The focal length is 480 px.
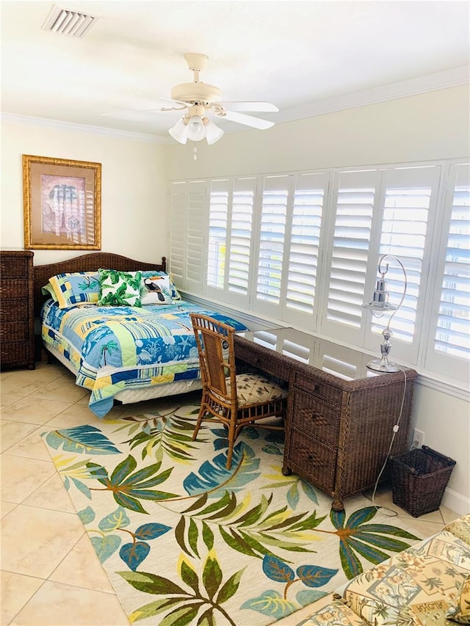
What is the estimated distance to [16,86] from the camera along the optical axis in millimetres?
3582

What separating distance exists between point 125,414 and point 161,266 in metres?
2.32

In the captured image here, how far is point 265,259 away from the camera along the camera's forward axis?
411 cm

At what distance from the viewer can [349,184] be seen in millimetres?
3307

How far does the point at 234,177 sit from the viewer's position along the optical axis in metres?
4.43

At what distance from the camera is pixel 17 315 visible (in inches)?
179

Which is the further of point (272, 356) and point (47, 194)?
point (47, 194)

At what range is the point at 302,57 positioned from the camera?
101 inches

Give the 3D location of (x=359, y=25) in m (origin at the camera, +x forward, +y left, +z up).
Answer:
(2.14, -0.55, 1.28)

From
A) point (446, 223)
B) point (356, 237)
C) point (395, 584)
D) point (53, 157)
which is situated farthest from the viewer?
point (53, 157)

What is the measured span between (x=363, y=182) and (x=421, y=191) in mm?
455

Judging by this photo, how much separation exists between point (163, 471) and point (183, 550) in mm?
745

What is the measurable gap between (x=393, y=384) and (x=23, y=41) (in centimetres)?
278

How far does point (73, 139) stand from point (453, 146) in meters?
3.82

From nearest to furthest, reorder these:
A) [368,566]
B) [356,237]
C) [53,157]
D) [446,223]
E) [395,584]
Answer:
[395,584]
[368,566]
[446,223]
[356,237]
[53,157]

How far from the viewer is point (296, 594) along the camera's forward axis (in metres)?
2.10

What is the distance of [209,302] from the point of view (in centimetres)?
494

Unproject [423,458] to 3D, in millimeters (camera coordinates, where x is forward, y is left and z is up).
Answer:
(2863, -1122, -866)

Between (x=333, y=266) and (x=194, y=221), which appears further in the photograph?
(x=194, y=221)

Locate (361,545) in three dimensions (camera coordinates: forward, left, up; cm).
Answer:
(244, -64, -118)

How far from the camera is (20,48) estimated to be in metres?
2.72

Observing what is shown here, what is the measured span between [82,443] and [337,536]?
5.92 ft
